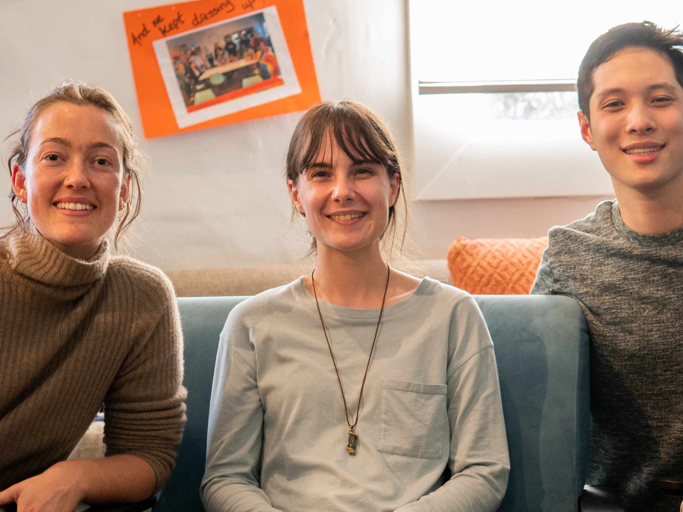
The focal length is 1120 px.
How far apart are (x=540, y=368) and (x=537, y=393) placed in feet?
0.14

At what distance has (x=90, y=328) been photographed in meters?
1.87

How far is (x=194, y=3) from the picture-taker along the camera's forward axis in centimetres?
340

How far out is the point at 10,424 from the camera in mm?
1807

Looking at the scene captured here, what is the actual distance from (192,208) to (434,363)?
1.75 metres

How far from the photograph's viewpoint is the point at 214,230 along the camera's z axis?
3.44 meters

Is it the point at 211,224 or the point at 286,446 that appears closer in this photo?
the point at 286,446

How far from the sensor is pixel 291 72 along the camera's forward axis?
342 cm

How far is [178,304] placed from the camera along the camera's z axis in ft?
6.78

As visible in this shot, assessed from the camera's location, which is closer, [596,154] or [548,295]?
[548,295]

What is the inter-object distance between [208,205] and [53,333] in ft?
5.31

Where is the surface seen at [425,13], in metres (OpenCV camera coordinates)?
(0.26, -0.73, 3.42)

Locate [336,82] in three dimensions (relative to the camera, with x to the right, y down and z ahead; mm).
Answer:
(-11, -521, 3432)

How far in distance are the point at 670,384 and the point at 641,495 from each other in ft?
0.66

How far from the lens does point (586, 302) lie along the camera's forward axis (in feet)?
6.55

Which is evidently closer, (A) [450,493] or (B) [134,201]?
(A) [450,493]

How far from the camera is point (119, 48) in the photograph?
3400 millimetres

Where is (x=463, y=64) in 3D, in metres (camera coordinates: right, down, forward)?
(0.37, -0.58, 3.42)

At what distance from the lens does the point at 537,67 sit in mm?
3422

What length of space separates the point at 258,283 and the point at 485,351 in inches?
60.4

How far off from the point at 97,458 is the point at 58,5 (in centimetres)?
175

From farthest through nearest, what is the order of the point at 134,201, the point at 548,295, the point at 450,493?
the point at 134,201, the point at 548,295, the point at 450,493

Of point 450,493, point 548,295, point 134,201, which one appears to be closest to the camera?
point 450,493
